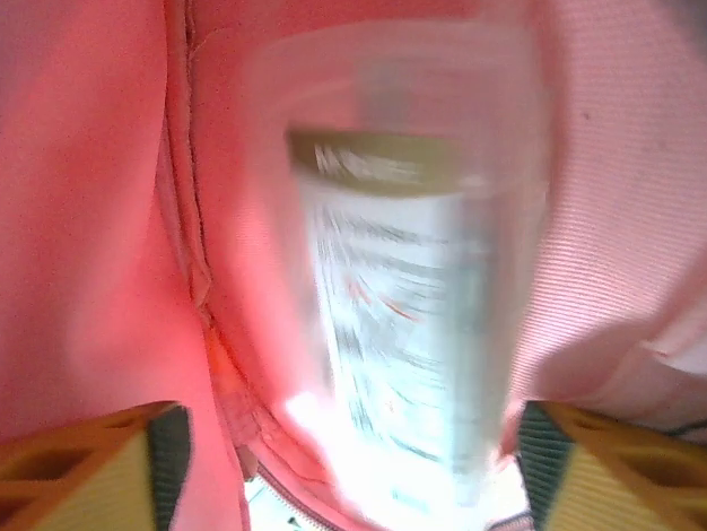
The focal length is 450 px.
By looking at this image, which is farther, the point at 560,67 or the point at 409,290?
the point at 409,290

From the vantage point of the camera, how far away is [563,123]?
6.7cm

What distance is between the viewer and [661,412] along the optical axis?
7.4cm

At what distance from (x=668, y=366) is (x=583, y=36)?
0.170ft

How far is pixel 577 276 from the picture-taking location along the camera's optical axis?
0.08m

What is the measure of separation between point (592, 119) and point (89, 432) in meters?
0.10

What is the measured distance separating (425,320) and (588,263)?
3.2 centimetres

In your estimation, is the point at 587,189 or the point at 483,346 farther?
the point at 483,346

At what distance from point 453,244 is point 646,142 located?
32mm

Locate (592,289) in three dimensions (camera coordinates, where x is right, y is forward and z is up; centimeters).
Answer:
(4.1, 7.6, -0.4)

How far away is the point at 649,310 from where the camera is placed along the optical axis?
2.80 inches

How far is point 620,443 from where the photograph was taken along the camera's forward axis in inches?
2.85

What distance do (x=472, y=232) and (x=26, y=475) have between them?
8.4cm

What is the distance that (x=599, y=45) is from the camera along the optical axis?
0.198ft

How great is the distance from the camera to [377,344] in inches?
3.95

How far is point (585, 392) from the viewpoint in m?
0.09

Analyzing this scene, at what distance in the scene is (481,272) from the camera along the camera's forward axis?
0.08 metres

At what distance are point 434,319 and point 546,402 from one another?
0.03m

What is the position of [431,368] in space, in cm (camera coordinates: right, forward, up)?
(1.7, 9.6, -2.2)

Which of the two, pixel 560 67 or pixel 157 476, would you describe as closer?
pixel 560 67

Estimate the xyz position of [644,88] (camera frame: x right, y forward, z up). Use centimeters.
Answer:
(4.0, 6.0, 2.4)
